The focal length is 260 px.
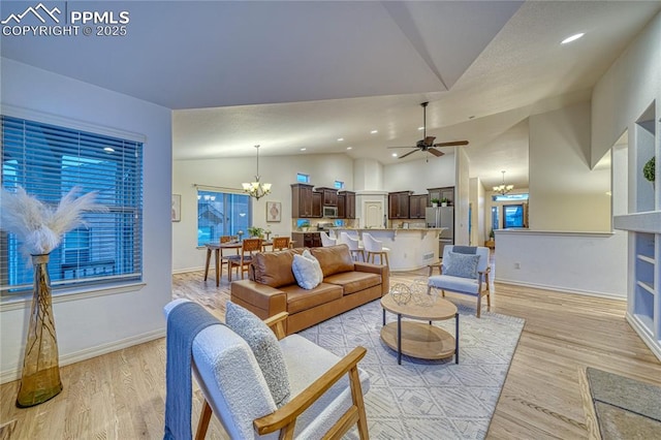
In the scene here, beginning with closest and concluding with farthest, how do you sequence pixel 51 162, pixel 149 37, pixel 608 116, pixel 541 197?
pixel 149 37
pixel 51 162
pixel 608 116
pixel 541 197

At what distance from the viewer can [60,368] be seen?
2193 millimetres

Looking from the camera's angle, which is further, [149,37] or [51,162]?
[51,162]

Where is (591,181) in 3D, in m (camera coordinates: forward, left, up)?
(5.13, -5.15, 0.76)

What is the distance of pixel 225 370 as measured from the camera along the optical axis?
2.79 ft

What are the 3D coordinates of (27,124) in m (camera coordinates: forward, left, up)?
(2.10, 2.45, 0.77)

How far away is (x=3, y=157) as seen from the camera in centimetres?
200

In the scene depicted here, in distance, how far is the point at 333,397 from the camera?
129cm

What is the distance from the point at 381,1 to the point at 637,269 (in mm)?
4148

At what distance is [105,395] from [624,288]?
674 centimetres

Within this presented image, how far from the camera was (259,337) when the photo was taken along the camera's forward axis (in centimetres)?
110

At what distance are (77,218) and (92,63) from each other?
1.23 m

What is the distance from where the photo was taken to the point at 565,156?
529 centimetres

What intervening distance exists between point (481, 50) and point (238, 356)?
3.09m

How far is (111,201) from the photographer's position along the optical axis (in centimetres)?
252

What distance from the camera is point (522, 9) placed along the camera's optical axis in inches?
90.4

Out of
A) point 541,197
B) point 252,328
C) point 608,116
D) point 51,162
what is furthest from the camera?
point 541,197

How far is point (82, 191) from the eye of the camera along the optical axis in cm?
237

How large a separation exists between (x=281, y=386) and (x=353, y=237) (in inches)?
220

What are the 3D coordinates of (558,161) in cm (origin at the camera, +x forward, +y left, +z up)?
(536, -470, 120)

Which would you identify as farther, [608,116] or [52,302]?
[608,116]

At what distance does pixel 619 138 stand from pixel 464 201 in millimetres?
4517
